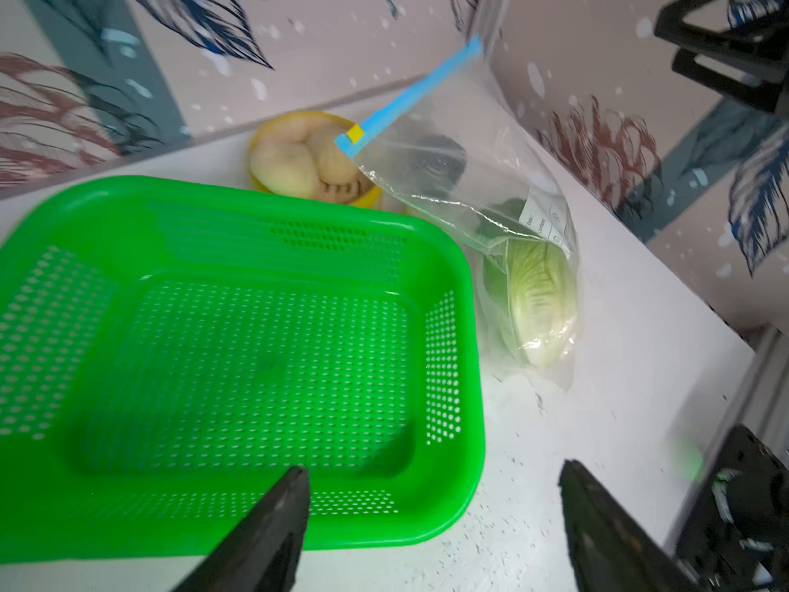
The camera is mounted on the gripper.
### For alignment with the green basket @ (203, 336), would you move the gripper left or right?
From what I can see, left.

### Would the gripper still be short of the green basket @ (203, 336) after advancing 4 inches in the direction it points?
yep

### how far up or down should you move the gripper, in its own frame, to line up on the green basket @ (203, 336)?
Shift 4.2 inches down.

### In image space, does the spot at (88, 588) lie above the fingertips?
Nope.

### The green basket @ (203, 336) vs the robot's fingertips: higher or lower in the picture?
The green basket @ (203, 336) is higher in the picture.

